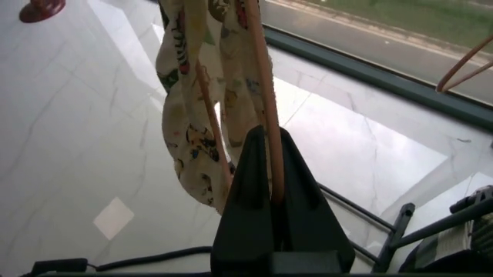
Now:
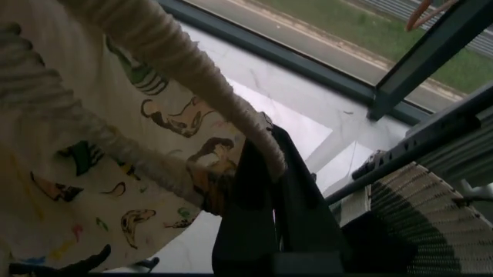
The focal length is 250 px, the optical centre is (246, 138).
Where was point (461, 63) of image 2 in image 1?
out of view
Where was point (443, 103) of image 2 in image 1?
out of view
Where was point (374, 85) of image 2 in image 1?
out of view
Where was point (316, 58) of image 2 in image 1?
[423, 81]
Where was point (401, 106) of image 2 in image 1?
out of view
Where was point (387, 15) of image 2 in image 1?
out of view
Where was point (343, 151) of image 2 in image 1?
[453, 183]
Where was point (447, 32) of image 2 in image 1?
out of view
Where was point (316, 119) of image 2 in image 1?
[419, 146]
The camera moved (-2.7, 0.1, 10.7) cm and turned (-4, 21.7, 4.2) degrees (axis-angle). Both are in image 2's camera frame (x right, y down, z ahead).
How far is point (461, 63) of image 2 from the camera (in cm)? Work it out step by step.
Same point in image 1: out of view, so can't triangulate
Estimated depth ≈ 102.0 cm
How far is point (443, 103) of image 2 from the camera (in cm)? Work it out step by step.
Same point in image 1: out of view, so can't triangulate
Estimated depth ≈ 118.2 cm
